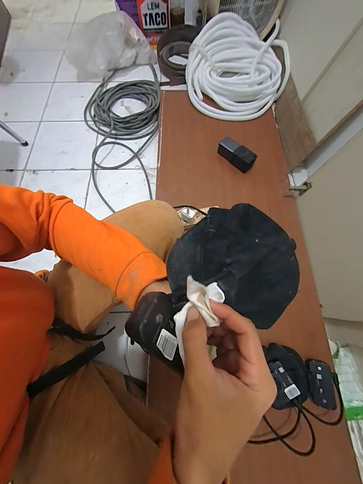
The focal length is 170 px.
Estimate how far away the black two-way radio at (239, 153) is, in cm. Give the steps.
Edge pixels: (219, 141), (252, 166)
True span ≈ 16.6 cm
Span in the image = √((252 − 219)² + (166 − 141)²) = 41 px
Distance from the camera = focal length × true span ÷ span in the image = 170 × 16.6 ÷ 41 = 68.8 cm
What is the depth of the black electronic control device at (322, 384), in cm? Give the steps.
Edge pixels: (319, 360), (326, 409)
True span ≈ 13.4 cm
Span in the image = √((326 − 319)² + (409 − 360)²) = 49 px
Distance from the camera = focal length × true span ÷ span in the image = 170 × 13.4 ÷ 49 = 46.5 cm
